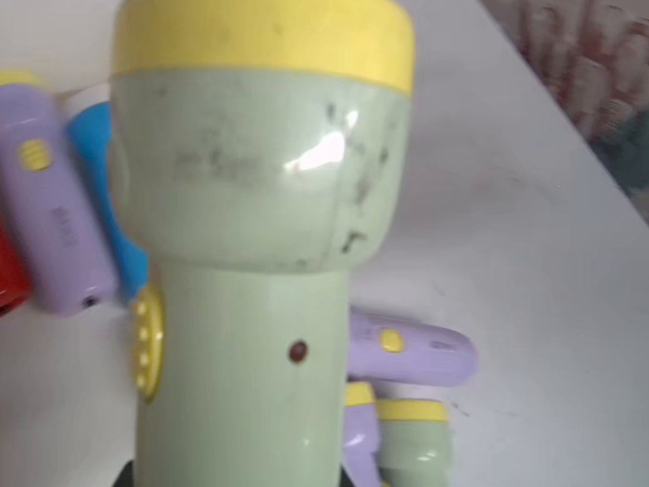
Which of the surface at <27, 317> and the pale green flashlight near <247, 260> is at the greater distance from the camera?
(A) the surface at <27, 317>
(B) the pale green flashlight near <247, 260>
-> A
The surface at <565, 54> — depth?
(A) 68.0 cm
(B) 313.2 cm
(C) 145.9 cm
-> A
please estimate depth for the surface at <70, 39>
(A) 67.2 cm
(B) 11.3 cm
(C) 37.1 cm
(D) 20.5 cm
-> D
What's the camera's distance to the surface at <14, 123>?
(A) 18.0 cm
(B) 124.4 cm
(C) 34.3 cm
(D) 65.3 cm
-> A
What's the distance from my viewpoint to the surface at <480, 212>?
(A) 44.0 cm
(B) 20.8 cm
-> A
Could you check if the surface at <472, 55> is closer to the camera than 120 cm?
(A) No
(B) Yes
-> B
